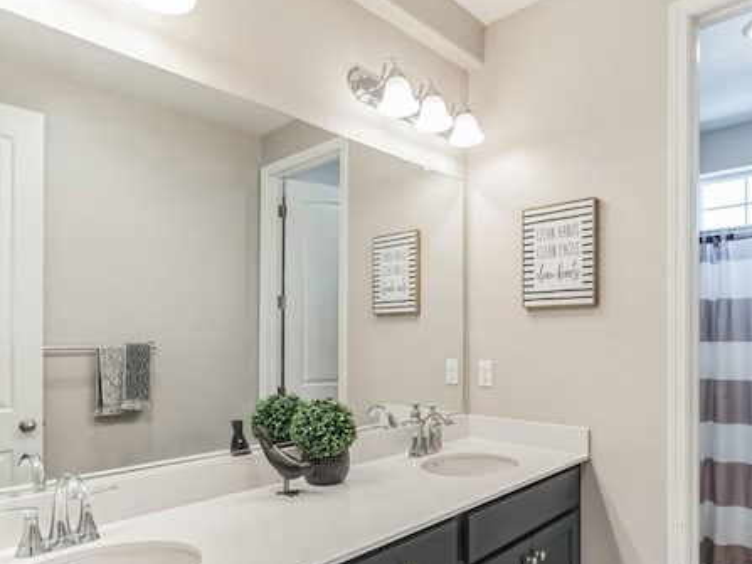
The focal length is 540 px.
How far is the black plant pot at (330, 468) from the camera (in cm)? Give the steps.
Edges: (304, 477), (350, 465)
Actual span ≈ 13.7 cm
Apparent span = √((350 − 304)² + (477 − 465)²) = 48 px
Distance from the camera = focal length × actual span ÷ apparent span = 540 × 13.7 ÷ 48 = 154.1 cm
